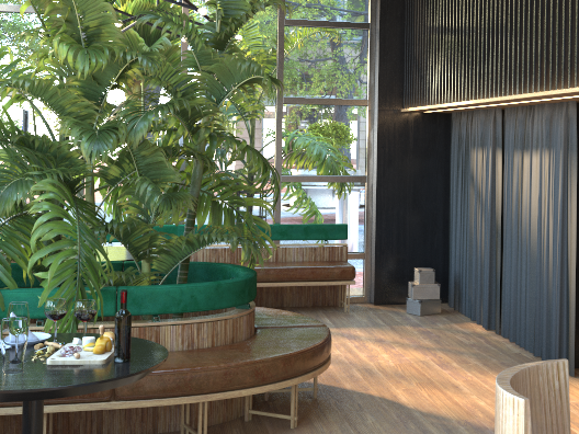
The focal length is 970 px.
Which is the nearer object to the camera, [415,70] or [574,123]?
[574,123]

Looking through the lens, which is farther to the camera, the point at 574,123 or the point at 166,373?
the point at 574,123

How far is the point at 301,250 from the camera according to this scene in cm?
1016

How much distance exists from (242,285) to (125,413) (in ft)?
3.21

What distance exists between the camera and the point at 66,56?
244 inches

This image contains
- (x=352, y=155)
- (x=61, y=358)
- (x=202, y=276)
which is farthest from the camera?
(x=352, y=155)

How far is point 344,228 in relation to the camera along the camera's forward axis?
10.2 meters

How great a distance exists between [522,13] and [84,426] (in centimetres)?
395

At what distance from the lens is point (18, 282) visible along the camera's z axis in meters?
6.87

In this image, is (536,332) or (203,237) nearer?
(203,237)

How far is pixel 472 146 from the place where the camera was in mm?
9310

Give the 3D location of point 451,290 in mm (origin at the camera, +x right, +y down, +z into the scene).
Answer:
(1667, 768, 10036)

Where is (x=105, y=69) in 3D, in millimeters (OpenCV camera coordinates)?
(-1122, -914, 6152)

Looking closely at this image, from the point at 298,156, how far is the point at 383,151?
2.90ft

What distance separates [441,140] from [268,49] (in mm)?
2055

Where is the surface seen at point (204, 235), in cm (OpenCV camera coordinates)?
(-51, 11, 618)

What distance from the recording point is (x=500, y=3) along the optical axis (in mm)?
7173

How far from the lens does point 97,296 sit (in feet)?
18.9

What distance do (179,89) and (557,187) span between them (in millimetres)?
2937

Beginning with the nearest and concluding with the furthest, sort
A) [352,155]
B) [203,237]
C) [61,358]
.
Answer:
[61,358] < [203,237] < [352,155]

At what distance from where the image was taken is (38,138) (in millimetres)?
6288

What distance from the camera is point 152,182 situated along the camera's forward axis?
20.8 feet

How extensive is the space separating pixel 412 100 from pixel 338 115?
2.88ft
